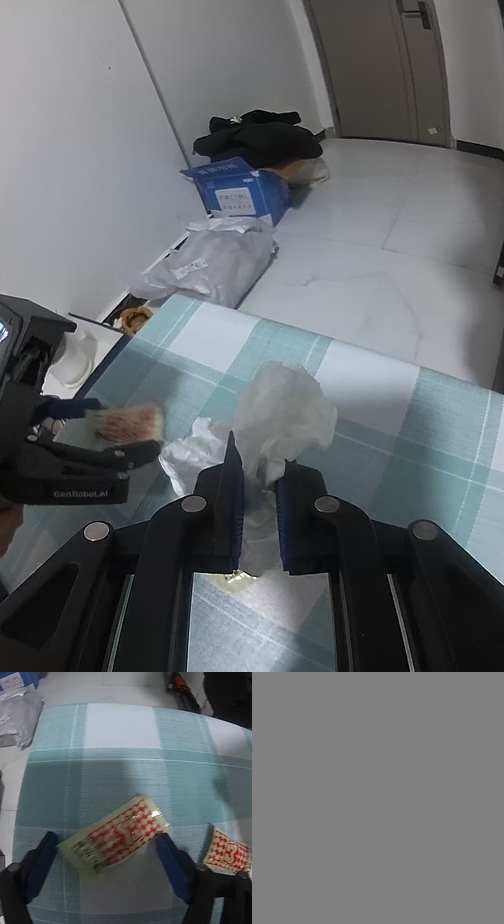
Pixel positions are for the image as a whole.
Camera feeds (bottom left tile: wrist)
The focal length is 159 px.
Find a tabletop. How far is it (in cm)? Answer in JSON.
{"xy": [158, 763], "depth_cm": 13.5}
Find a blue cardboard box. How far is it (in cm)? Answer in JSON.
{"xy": [13, 677], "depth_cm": 62.4}
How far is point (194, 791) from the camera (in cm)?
12.7
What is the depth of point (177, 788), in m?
0.128
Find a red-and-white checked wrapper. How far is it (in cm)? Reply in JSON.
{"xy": [119, 838], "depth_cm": 10.8}
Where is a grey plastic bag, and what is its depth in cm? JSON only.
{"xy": [8, 722], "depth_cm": 52.5}
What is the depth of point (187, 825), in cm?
11.9
